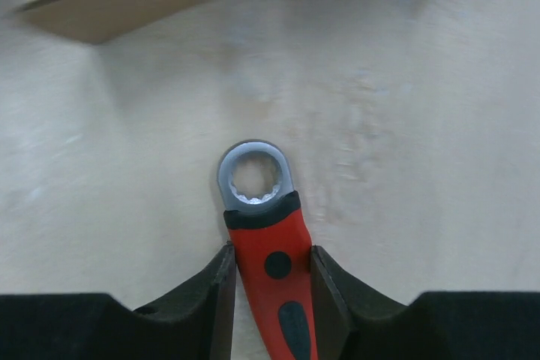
the cardboard at <91, 22> left or right of hand: left
the cardboard at <91, 22> forward distance from tips along the gripper's pointing direction: 3 cm
depth reading for the red-handled wrench at <269, 235>: 14 cm
